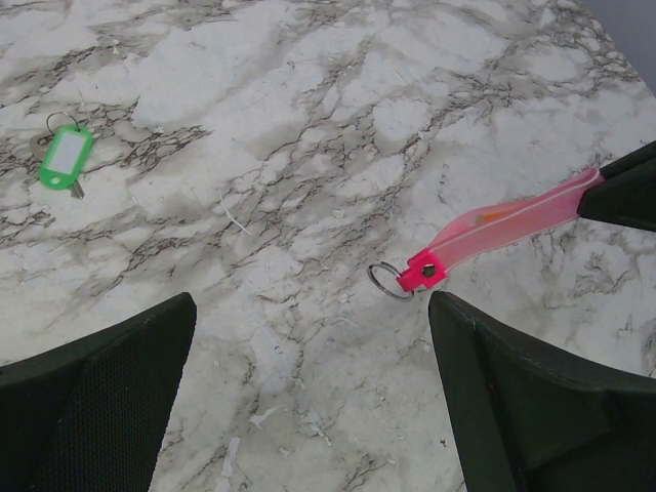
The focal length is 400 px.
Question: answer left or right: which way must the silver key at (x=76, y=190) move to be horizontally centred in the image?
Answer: right

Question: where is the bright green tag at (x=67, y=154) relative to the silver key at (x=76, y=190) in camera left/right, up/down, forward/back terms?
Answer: left 9 millimeters, up 25 millimeters, forward 4 millimeters

